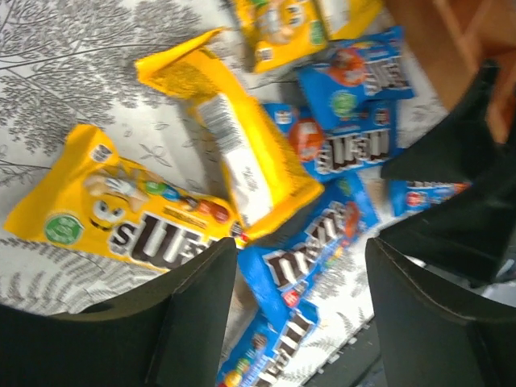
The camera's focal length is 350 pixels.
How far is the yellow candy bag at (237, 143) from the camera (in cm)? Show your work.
Actual span ≈ 12.1 cm
Opposite edges: (175, 47), (287, 220)
Span in the image = √((287 - 175)² + (220 - 47)²) = 206 px
Depth = focal length · actual span / span in the image = 350 · 12.1 / 206 = 20.6 cm
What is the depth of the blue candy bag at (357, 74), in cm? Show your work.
Actual span ≈ 4.7 cm
Opposite edges: (344, 40), (368, 100)
Span in the image = √((368 - 344)² + (100 - 40)²) = 65 px
Depth = focal length · actual span / span in the image = 350 · 4.7 / 65 = 25.3 cm
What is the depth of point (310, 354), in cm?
30.7
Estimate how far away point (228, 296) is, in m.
0.129
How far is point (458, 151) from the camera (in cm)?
27.9
